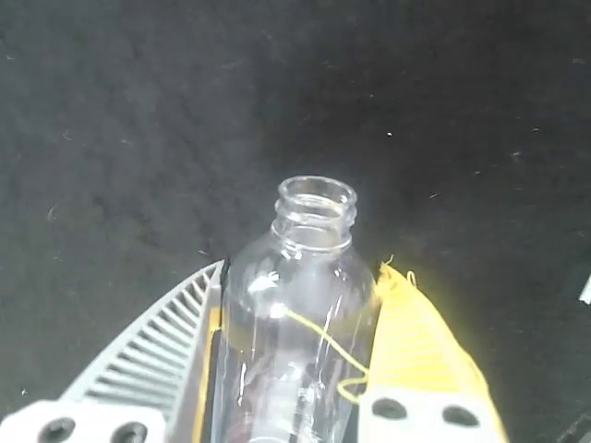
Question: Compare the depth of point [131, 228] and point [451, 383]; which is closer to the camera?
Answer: Point [451, 383]

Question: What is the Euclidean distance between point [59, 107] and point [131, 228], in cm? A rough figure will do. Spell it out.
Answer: Five centimetres

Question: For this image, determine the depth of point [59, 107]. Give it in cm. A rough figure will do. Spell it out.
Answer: Fifteen centimetres

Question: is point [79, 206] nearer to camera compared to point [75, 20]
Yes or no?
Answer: No

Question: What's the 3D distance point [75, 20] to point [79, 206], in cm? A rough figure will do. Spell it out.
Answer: Seven centimetres

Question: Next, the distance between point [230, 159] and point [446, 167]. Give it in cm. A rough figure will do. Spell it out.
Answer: Eight centimetres

